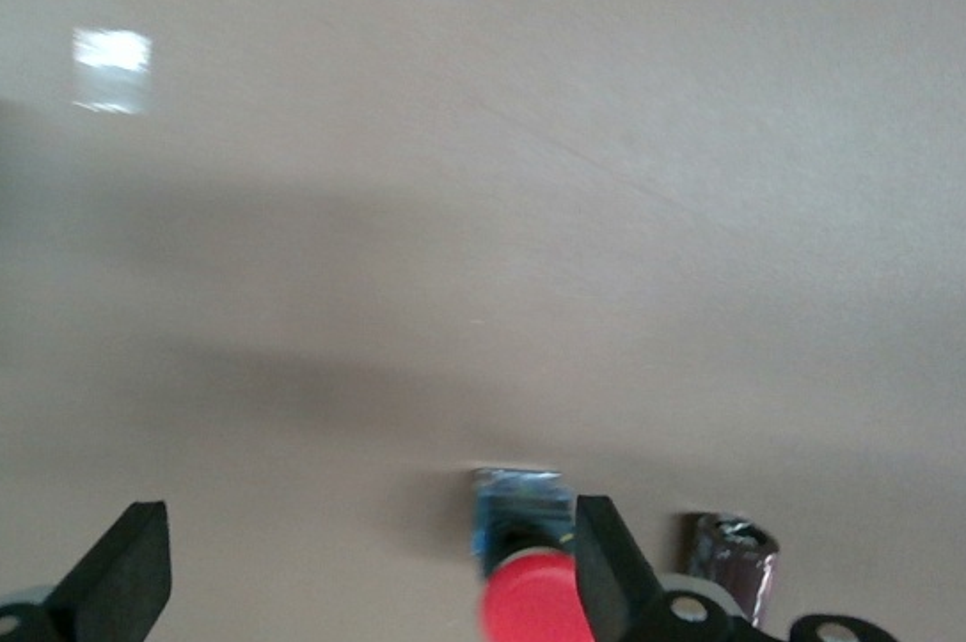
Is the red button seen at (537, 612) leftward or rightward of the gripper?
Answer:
right
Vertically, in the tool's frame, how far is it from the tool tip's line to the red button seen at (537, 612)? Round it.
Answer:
down: 5 centimeters
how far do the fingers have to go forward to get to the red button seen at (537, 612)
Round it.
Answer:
4 centimeters
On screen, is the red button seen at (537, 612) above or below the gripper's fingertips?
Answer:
below
